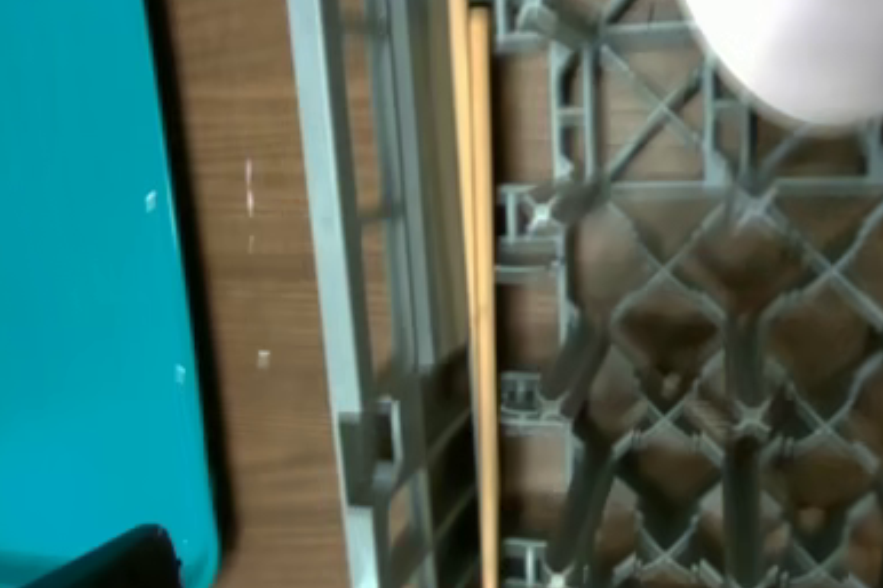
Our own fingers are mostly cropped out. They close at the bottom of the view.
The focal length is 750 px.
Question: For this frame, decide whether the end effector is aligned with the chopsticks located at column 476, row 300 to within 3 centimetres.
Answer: Nope.

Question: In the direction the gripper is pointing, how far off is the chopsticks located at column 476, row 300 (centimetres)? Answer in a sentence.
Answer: Measured along the approach axis, the fingertips are short of the chopsticks located at column 476, row 300 by 17.3 centimetres.

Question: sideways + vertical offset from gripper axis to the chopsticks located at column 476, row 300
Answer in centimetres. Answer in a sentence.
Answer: The alignment correction needed for the chopsticks located at column 476, row 300 in the gripper frame is 2.1 centimetres left and 4.2 centimetres down.

